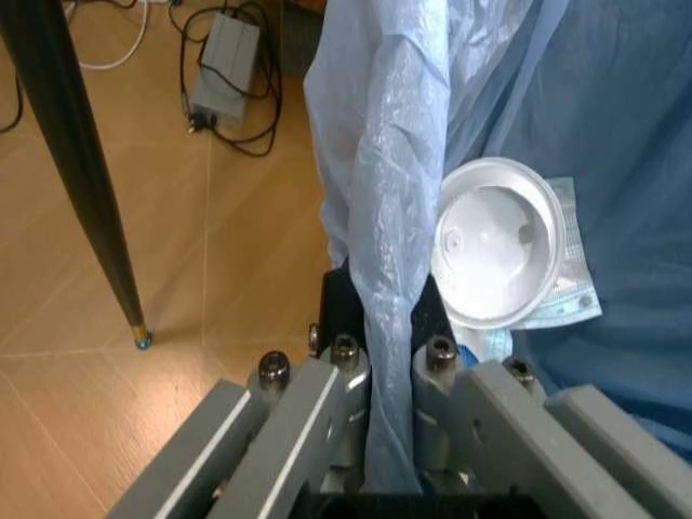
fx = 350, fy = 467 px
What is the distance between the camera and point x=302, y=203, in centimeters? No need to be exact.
96cm.
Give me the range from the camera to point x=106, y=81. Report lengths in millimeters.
932mm.
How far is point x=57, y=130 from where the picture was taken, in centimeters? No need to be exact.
34cm.
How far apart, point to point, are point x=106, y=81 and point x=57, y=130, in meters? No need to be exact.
0.74m.
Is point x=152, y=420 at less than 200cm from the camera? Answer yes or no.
Yes.
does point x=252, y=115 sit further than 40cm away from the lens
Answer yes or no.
Yes.
